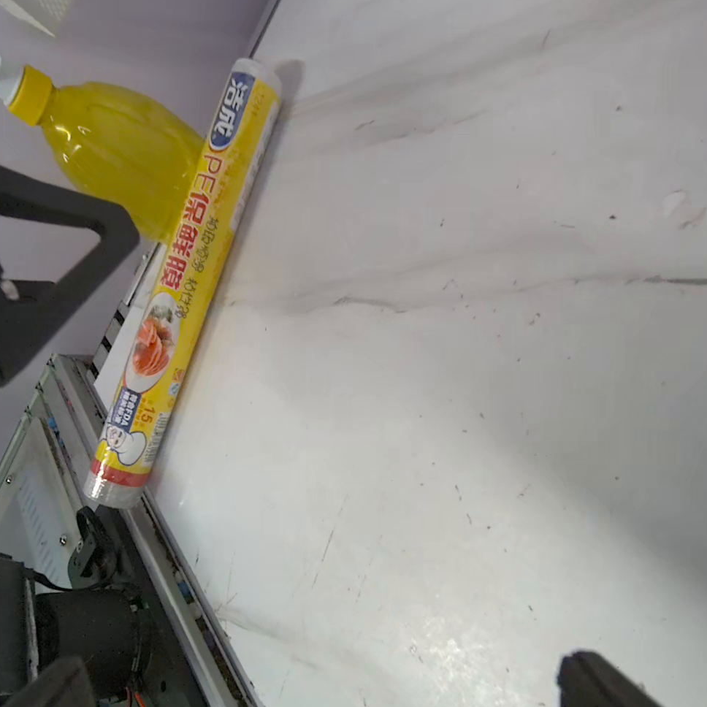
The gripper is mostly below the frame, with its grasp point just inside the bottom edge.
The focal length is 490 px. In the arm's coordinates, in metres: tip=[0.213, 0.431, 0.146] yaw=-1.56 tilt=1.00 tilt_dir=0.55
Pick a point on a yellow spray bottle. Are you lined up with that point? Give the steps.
Yellow spray bottle: at (122, 145)
Going straight down, the gripper lands at: (531, 637)
Offset right in the picture ≈ -0.210 m
Offset up in the picture ≈ 0.287 m
Picture right, in the arm's axes = (cos(yaw), sin(yaw)) = (cos(-1.56), sin(-1.56)) = (0.011, -1.000)
Picture up, in the arm's axes = (-sin(yaw), cos(yaw)) = (1.000, 0.011)
Move = offset right × picture right + offset up × picture up = -0.210 × (0.011, -1.000) + 0.287 × (1.000, 0.011) = (0.285, 0.213) m
Goal = tip + move = (0.213, 0.431) + (0.285, 0.213) = (0.498, 0.644) m
Distance to move = √(0.285² + 0.213²) = 0.356 m
Lined up (within 0.02 m)? 0.356 ≥ 0.02, so no
